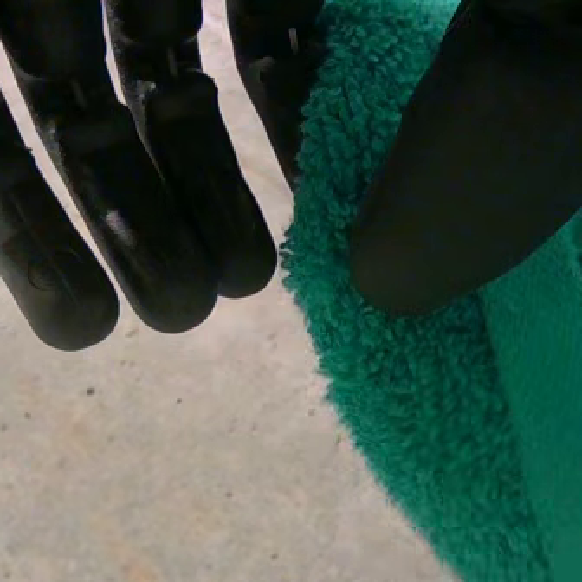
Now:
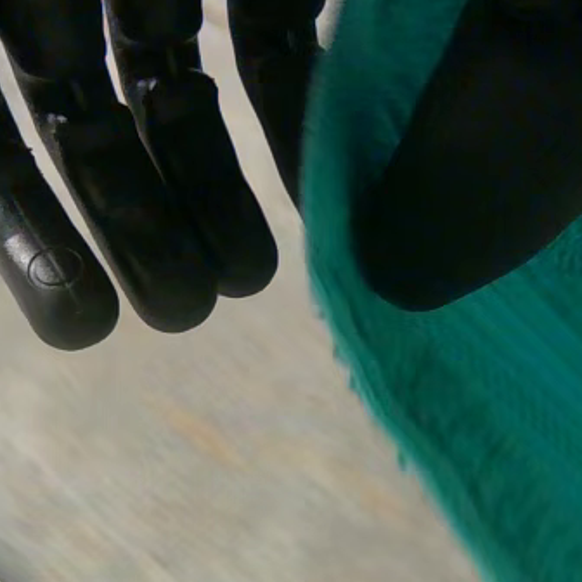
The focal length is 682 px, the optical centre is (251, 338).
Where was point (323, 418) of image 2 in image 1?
[276, 575]
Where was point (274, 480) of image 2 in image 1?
out of view
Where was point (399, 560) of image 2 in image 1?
out of view
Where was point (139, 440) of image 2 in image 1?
[75, 567]
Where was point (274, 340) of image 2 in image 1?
[237, 481]
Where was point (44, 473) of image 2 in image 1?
out of view
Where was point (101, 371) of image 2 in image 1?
[48, 483]
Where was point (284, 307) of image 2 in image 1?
[253, 448]
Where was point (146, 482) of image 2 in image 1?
out of view
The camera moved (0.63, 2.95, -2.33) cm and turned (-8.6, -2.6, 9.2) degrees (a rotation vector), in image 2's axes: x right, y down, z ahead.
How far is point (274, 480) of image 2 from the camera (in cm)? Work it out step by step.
In image 1: out of view, so can't triangulate
Estimated depth: about 57.4 cm
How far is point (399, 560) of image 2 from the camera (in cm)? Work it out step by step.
In image 1: out of view, so can't triangulate
Estimated depth: about 53.5 cm
